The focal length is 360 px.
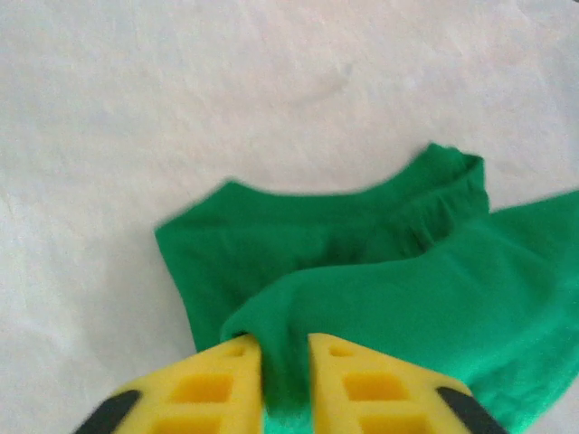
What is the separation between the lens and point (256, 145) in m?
0.219

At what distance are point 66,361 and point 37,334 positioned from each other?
1.9cm

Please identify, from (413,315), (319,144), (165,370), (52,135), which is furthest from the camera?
(319,144)

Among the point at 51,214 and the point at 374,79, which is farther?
the point at 374,79

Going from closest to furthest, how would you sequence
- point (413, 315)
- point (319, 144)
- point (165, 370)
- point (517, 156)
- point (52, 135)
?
point (165, 370), point (413, 315), point (52, 135), point (319, 144), point (517, 156)

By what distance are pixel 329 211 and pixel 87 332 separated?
0.153 m

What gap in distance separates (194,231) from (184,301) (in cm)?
3.8

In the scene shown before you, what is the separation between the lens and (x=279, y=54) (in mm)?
230

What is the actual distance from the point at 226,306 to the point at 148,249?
0.052 meters

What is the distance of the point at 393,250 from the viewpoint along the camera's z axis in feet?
0.790

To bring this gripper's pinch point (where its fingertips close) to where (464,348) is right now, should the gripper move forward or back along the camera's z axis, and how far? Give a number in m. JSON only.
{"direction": "forward", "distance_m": 0.066}

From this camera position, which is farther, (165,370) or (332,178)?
(332,178)

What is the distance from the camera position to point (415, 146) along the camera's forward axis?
0.269 meters

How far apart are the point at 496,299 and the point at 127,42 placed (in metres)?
0.235

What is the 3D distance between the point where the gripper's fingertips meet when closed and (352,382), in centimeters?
2.6

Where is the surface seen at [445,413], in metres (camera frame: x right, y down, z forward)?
(0.026, 0.031, 0.056)

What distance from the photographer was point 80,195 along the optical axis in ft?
0.588

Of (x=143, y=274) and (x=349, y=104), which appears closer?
(x=143, y=274)

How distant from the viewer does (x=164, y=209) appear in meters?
0.195

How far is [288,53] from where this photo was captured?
0.763ft

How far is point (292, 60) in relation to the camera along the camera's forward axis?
233 millimetres

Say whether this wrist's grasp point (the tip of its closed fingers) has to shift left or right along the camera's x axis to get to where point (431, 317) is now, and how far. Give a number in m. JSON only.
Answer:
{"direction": "right", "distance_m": 0.064}

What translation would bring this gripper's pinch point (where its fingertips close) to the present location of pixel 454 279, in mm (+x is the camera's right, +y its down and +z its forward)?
(82, -5, 79)

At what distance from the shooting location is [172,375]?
68mm

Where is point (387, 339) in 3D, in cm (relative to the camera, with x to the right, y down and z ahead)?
(4.1, 4.8, 14.1)

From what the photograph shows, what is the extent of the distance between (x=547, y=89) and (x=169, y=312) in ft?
1.284

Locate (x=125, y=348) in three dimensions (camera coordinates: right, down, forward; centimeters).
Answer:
(-8.2, 6.7, 18.2)
